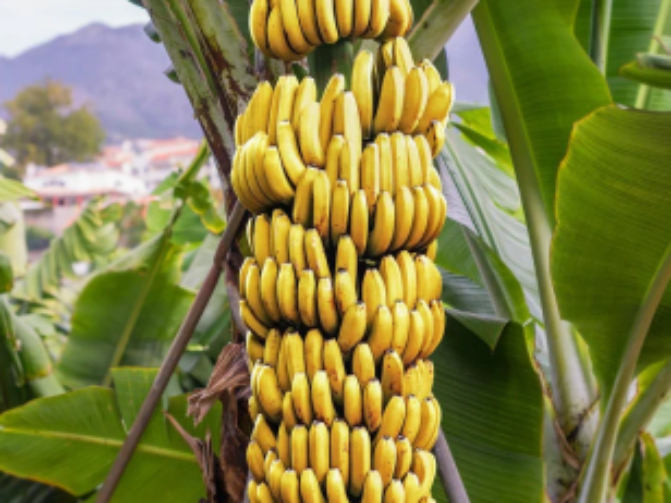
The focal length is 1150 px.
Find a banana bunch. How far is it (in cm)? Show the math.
Pixel: (349, 153)
Opposite edges: (234, 160), (443, 144)
Apparent span = sqrt((443 - 234)^2 + (160 - 144)^2) = 210 px
Physical span: about 37.1 cm
Depth = focal length * physical span / apparent span = 1150 * 37.1 / 210 = 203.2 cm
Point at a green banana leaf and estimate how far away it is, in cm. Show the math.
Pixel: (127, 314)
Opposite edges: (70, 386), (179, 247)
Apparent span = sqrt((179 - 70)^2 + (386 - 247)^2) = 177 px
Physical span: about 69.8 cm
Depth = focal length * physical span / apparent span = 1150 * 69.8 / 177 = 453.5 cm
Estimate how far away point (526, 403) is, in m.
2.865
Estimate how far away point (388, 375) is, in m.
2.023
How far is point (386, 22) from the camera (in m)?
2.088
